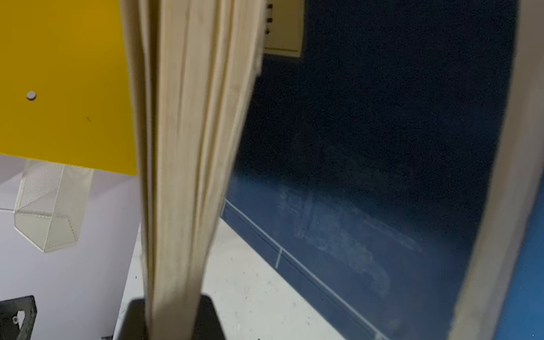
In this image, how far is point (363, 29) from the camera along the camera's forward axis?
0.137 meters

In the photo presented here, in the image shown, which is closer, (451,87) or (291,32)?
(451,87)

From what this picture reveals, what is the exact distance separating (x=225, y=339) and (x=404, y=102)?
85 mm

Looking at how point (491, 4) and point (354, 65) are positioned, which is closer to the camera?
point (491, 4)

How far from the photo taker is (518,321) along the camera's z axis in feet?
0.442

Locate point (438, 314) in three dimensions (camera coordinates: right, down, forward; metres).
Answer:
(0.043, 0.036, 0.129)

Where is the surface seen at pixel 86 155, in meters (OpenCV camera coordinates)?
(-0.118, -0.007, 0.222)

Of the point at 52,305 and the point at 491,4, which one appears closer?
the point at 491,4

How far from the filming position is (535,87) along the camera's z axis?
0.374 ft

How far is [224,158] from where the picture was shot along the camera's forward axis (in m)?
0.069

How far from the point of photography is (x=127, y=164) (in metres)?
0.241

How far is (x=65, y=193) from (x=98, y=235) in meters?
0.227

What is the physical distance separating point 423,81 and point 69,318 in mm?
821

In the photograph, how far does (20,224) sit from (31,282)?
0.541 ft

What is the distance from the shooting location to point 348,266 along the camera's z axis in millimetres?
151

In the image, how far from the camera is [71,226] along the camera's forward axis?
1.812ft

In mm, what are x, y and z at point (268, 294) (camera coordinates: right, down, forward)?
(-10, 116, 425)

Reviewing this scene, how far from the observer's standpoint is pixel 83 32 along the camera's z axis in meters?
0.200

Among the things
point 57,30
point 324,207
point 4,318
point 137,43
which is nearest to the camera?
point 137,43

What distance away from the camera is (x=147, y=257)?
2.84 inches

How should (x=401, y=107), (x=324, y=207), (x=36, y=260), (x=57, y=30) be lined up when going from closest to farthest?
1. (x=401, y=107)
2. (x=324, y=207)
3. (x=57, y=30)
4. (x=36, y=260)

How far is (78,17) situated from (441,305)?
20.9 centimetres

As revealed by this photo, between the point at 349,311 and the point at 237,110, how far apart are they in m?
0.105
